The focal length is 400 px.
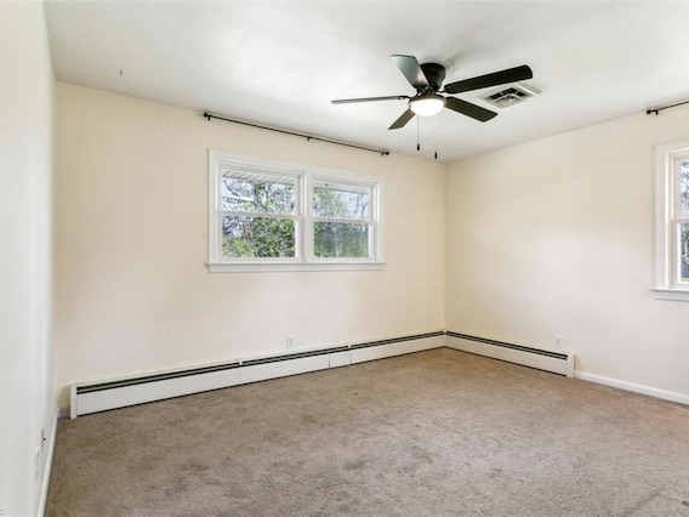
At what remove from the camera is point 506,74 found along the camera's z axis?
243cm

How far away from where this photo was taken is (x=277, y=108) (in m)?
3.83

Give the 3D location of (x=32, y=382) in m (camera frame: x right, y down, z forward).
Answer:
(-1.42, 0.56, 1.85)

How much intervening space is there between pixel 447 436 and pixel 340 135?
10.8 ft

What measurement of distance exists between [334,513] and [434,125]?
363cm

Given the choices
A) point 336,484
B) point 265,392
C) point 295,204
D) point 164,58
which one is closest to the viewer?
point 336,484

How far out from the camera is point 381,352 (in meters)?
5.14

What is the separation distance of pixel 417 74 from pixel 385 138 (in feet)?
7.54

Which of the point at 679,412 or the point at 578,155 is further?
the point at 578,155

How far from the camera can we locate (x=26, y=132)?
1638 mm

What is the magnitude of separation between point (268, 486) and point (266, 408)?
3.88 feet

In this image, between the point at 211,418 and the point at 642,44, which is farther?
the point at 211,418

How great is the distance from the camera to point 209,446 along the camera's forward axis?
9.06 ft

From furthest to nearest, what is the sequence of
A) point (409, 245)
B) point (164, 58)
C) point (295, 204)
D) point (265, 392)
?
1. point (409, 245)
2. point (295, 204)
3. point (265, 392)
4. point (164, 58)

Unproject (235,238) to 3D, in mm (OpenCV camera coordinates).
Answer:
(-1122, -208, 4186)

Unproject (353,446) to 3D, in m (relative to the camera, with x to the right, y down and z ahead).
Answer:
(0.06, 1.28, 2.76)

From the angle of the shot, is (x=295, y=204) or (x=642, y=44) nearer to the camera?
(x=642, y=44)

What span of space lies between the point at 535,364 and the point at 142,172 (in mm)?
4594

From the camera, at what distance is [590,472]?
2401 mm

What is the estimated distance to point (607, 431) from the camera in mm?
2963

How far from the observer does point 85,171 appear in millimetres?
3381

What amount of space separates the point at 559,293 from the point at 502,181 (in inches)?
61.3

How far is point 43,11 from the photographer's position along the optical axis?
228cm
